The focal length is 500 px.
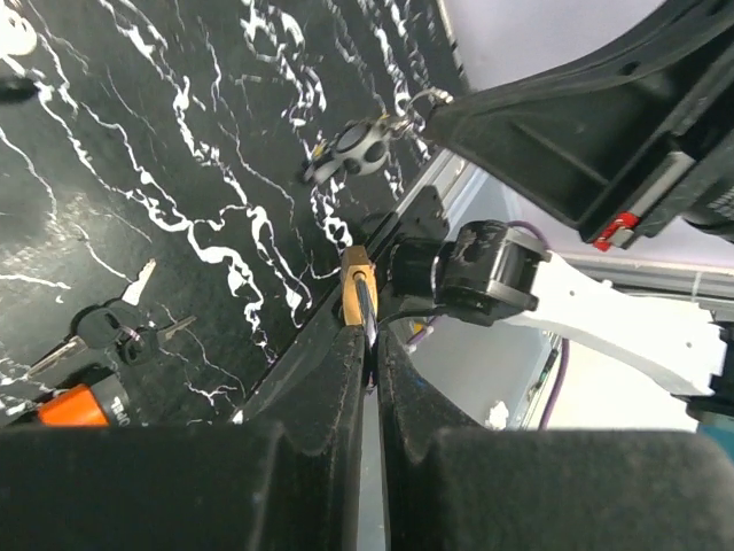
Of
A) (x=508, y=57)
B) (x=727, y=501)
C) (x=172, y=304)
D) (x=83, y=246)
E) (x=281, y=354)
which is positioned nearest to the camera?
(x=727, y=501)

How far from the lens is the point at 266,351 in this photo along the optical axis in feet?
1.33

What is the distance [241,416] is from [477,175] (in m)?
0.43

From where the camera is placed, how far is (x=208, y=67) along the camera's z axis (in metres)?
0.33

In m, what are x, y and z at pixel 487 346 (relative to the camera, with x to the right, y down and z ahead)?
(0.181, 0.105, 0.737)

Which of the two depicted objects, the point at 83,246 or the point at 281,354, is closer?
the point at 83,246

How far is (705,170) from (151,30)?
12.00 inches

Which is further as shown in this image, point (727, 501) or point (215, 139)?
point (215, 139)

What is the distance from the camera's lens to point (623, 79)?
0.18 metres

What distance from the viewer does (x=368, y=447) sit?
20.87 inches

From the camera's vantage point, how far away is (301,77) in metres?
0.40

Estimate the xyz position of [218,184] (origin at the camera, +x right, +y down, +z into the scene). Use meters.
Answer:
(-0.104, -0.064, 0.352)

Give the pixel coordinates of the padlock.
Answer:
(358, 281)

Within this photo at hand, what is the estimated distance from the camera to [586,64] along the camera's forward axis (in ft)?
0.67

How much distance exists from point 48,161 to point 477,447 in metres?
0.30

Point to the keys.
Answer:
(357, 146)

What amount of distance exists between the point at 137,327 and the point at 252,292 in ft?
0.31

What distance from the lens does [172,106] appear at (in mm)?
318

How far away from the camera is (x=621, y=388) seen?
241.5cm
